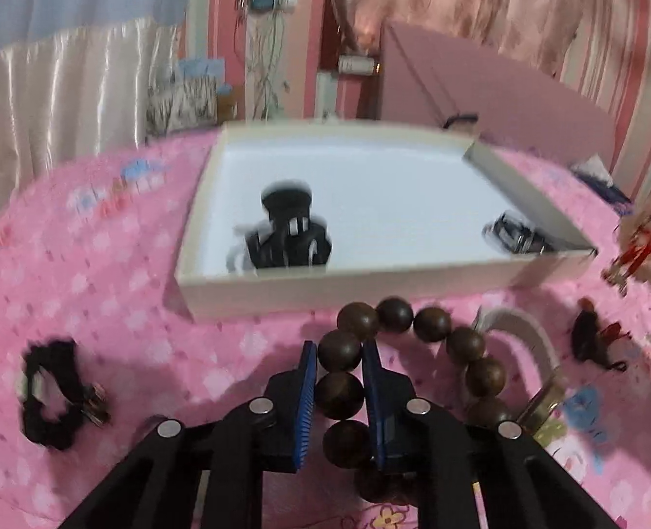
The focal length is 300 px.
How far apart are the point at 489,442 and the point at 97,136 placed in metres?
0.746

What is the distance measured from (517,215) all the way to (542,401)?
24.2 cm

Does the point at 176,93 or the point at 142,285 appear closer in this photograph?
the point at 142,285

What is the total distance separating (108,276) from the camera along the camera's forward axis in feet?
0.551

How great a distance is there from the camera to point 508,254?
0.219 meters

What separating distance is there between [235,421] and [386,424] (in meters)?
0.041

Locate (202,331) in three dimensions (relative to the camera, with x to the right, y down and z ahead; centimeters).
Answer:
(-6.6, 3.5, 14.9)

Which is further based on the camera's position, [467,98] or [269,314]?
[467,98]

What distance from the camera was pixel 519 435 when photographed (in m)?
0.056

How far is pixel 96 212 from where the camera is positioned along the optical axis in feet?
0.688

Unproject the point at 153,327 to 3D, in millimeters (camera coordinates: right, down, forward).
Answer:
(-97, 34, 147)

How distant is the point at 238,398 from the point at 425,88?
127.4 centimetres

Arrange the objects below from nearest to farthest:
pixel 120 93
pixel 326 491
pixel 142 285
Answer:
pixel 326 491 < pixel 142 285 < pixel 120 93

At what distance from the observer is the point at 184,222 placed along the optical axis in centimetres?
21.5

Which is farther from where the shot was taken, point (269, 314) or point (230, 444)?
point (269, 314)

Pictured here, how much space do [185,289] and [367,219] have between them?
150mm

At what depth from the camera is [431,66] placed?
98.2 centimetres

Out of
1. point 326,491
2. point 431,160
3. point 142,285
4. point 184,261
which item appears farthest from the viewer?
point 431,160

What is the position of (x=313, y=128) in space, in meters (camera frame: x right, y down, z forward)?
(-0.015, -0.155, 0.319)

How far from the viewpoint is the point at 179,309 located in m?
0.158

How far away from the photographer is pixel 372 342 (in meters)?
0.117

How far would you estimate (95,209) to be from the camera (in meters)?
0.212

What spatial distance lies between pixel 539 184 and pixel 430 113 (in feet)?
3.042
